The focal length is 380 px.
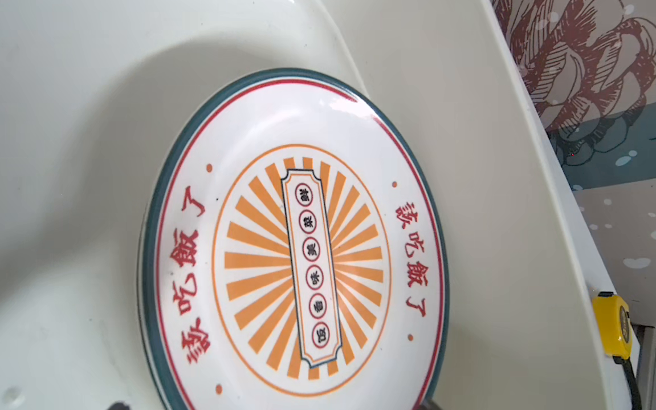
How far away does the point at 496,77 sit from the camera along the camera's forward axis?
209 mm

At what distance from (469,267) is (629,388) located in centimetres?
40.0

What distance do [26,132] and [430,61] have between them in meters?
0.197

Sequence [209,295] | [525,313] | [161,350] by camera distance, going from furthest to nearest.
[525,313] → [209,295] → [161,350]

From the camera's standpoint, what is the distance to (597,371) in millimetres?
214

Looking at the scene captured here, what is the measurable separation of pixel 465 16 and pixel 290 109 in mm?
98

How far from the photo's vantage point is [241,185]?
0.172 m

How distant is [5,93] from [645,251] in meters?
0.682

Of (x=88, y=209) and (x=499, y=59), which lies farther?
(x=499, y=59)

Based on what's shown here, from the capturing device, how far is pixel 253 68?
0.663 ft

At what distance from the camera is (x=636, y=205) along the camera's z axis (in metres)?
0.536

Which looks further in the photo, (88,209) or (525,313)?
(525,313)

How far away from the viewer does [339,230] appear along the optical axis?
206mm

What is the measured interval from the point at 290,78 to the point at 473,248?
0.142 m

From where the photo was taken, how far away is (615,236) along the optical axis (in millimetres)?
573

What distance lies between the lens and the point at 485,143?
22.2 cm

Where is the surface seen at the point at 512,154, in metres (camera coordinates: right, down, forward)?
(0.093, -0.025, 0.217)

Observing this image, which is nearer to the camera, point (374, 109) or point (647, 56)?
point (374, 109)

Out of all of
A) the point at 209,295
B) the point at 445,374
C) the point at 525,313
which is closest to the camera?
the point at 209,295

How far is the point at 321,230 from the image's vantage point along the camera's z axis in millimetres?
198

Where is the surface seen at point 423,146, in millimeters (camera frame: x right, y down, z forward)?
(54, -32, 240)

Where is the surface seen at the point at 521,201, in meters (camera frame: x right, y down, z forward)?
(0.099, -0.002, 0.221)

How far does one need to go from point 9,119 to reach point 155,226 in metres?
0.065
